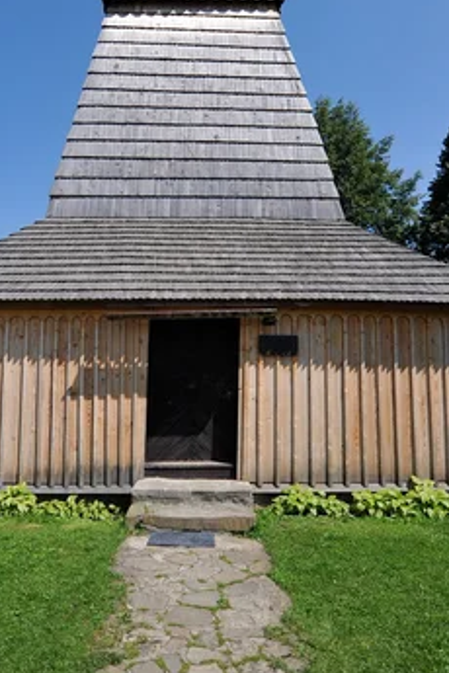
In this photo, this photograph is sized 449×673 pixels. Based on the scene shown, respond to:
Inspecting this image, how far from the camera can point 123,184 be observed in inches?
421

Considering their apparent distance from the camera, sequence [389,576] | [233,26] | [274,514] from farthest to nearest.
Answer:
[233,26]
[274,514]
[389,576]

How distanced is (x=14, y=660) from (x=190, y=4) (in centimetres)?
1259

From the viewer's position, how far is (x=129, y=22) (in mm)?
12366

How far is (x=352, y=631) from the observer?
5028mm

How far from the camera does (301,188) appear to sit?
36.1 ft

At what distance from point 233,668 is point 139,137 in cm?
904

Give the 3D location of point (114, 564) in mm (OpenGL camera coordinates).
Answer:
(-1101, -2204, -6402)

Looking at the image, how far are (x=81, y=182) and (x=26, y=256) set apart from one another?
2.37 metres

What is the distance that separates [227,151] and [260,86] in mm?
1869

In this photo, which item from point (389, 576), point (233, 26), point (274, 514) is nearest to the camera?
point (389, 576)

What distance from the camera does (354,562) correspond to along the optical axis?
259 inches

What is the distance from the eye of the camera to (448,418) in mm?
8922

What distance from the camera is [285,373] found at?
8705 millimetres

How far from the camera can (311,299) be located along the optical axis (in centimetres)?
842

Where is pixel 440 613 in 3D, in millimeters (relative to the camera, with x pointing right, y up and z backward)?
(1697, -2155, -5392)

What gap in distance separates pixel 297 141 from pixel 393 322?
4.46 meters

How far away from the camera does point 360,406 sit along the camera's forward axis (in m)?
8.80

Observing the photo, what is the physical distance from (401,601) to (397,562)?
3.43 feet

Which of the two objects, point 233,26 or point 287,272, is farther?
point 233,26

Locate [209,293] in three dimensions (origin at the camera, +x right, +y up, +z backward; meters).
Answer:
(-0.21, 0.60, -8.30)

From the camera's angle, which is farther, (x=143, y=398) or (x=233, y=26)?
(x=233, y=26)
